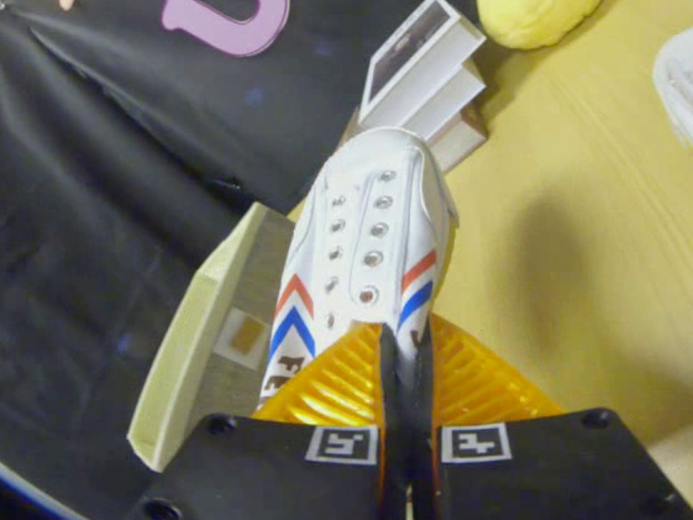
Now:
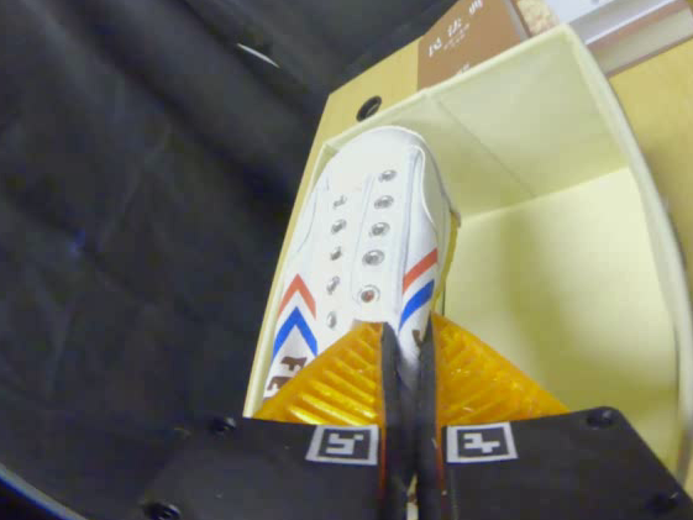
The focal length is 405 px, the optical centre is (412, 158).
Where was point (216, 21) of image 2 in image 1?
[190, 159]
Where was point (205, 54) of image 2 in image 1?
[184, 189]
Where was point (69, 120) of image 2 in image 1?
[82, 246]
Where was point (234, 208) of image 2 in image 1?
hidden
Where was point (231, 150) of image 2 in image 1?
hidden
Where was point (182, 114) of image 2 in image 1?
[173, 238]
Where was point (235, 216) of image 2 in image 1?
hidden
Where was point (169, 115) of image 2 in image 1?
[162, 240]
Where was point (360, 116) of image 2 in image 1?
hidden
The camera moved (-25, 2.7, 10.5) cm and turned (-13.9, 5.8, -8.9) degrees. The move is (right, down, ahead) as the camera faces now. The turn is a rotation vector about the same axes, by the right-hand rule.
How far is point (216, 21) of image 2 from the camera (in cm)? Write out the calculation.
Same point in image 1: (190, 159)
Lens distortion: too large to triangulate
Depth by eye ≈ 83.6 cm
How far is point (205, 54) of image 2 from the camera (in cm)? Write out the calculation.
Same point in image 1: (184, 189)
Lens distortion: too large to triangulate
Depth by eye ≈ 80.1 cm
